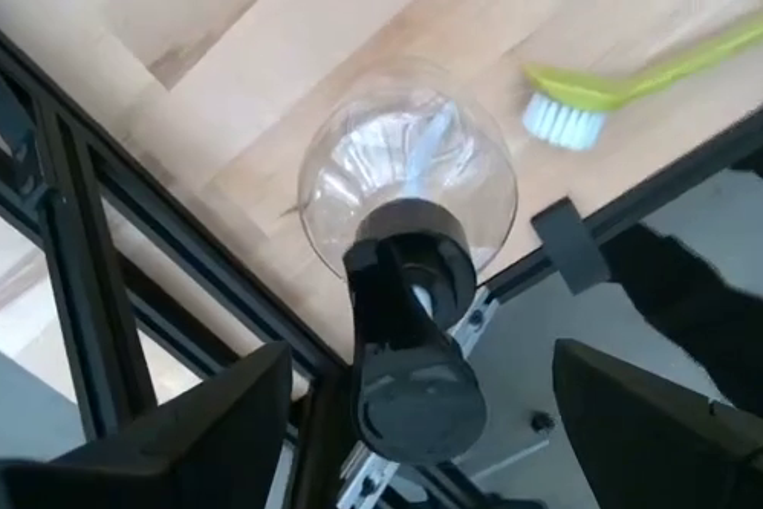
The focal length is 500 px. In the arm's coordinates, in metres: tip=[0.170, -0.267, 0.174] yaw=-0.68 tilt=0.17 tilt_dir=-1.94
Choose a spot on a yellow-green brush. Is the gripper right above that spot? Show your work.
Yellow-green brush: pixel (577, 98)
Going straight down, the gripper lands at: (427, 366)
Gap right in the picture: about 0.085 m
Gap up in the picture: about 0.034 m
Picture right, in the arm's axes = (cos(yaw), sin(yaw)) = (cos(-0.68), sin(-0.68)) = (0.778, -0.629)
Picture up, in the arm's axes = (-sin(yaw), cos(yaw)) = (0.629, 0.778)
Move = gap right * picture right + gap up * picture up = 0.085 * (0.778, -0.629) + 0.034 * (0.629, 0.778) = (0.088, -0.027) m
Target = tip + move = (0.170, -0.267) + (0.088, -0.027) = (0.258, -0.294) m
Distance to move = sqrt(0.088^2 + (-0.027)^2) = 0.092 m
Lined up (within 0.02 m)? 0.092 >= 0.02, so no
